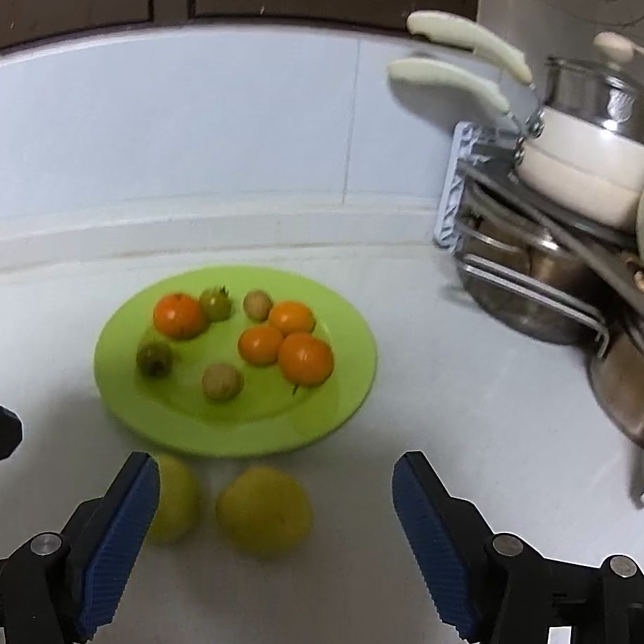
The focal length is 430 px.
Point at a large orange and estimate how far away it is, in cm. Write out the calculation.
Location: (306, 362)
Edge pixels: (278, 351), (332, 369)
Size in the image = √((332 - 278)² + (369 - 351)²) = 57 px
True size ≈ 4.0 cm
Depth = focal length × true size / size in the image = 430 × 4.0 / 57 = 30.2 cm
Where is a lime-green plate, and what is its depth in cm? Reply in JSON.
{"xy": [271, 416], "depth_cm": 29.3}
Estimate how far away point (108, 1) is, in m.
0.35
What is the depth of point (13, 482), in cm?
24.4
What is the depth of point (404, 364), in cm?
35.1
